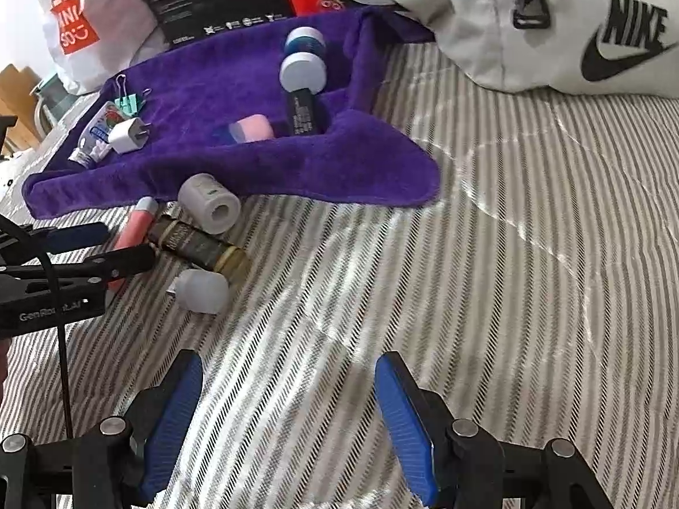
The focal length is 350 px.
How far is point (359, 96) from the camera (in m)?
0.198
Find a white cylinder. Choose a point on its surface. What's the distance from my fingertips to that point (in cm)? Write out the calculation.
Where the fingertips would meet: at (292, 363), depth ≈ 12.9 cm
White cylinder: at (210, 203), depth ≈ 20.0 cm
Ahead = object depth - fingertip depth = 20.0 - 12.9 = 7.1 cm
Right of the fingertips ≈ -4.7 cm
Down from the fingertips ≈ -7.3 cm
Total distance = sqrt(ahead^2 + right^2 + down^2) = sqrt(7.1^2 + (-4.7)^2 + (-7.3)^2) = 11.2 cm
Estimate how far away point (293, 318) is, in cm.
17.6
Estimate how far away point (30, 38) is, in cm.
60.0
